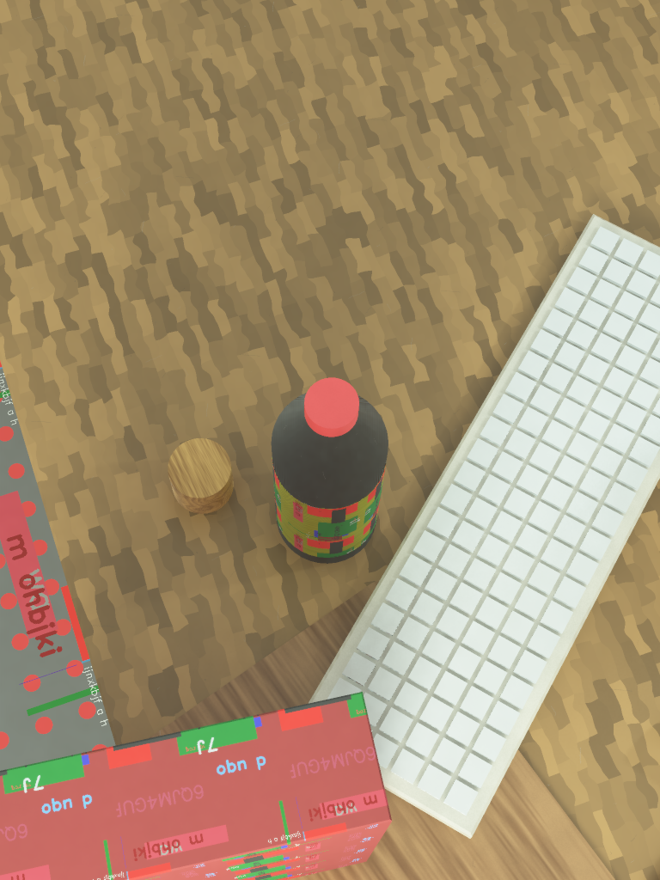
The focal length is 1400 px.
**Question:** I want to know how far the keyboard located at (515, 537) is from the camera. In cm, please. Tell me briefly.
**Answer:** The depth is 93.8 cm.

**Question:** Is the bottle located at (328, 471) less than 40 cm out from the lens?
**Answer:** No

**Question:** Give the depth of the cylinder located at (201, 475) relative to the camera. In cm, please. Tell me briefly.
**Answer:** The cylinder located at (201, 475) sits about 93.0 cm away.

**Question:** For this image, determine the depth of the spot at pixel (58, 773). In cm, please. Tell me briefly.
**Answer:** 62.0 cm or so.

**Question:** From this vantage point, how far off is the spot at pixel (364, 687), in cm? Tell me briefly.
**Answer:** Somewhere near 90.2 cm.

**Question:** What depth would a depth sensor at the camera report for the spot at pixel (264, 866), in cm? Tell me briefly.
**Answer:** 71.2 cm from the camera.

**Question:** Determine whether the spot at pixel (0, 756) is positioned farther from the camera than the spot at pixel (233, 837).
**Answer:** Yes

**Question:** Between the spot at pixel (25, 831) and the spot at pixel (212, 186), what's closest to the camera? Tell me briefly.
**Answer:** Pretty sure it's the spot at pixel (25, 831).

